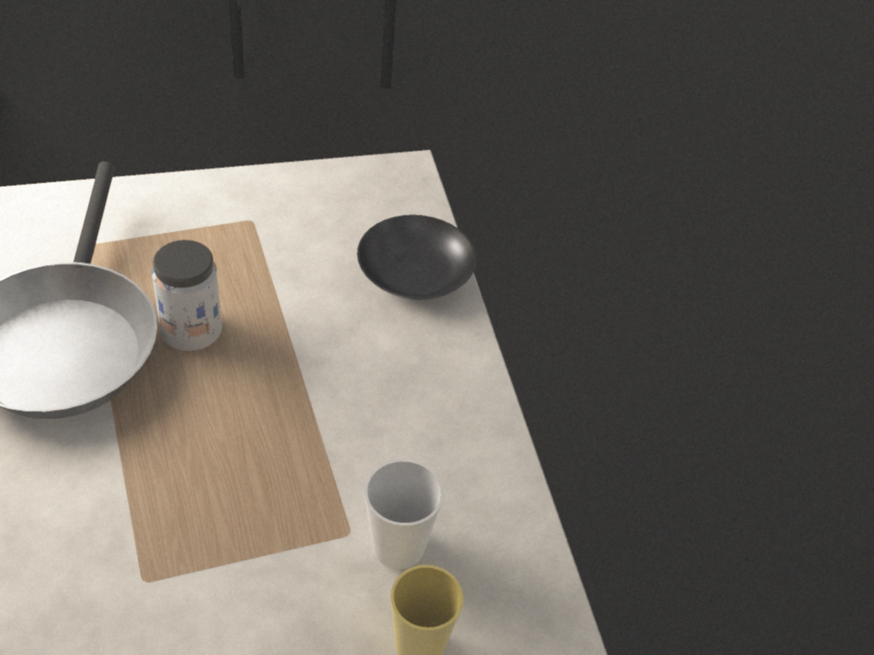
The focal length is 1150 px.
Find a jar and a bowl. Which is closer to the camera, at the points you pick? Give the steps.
Jar: pixel (187, 295), depth ≈ 135.9 cm
Bowl: pixel (416, 257), depth ≈ 157.8 cm
Comparison: 135.9 < 157.8
Closer to the camera: jar
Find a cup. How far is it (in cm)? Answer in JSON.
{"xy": [425, 607], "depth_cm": 118.6}
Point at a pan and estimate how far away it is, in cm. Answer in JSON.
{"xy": [72, 327], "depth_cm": 144.4}
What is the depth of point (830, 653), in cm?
200.0
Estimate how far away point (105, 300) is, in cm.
147.0
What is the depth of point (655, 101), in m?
3.049
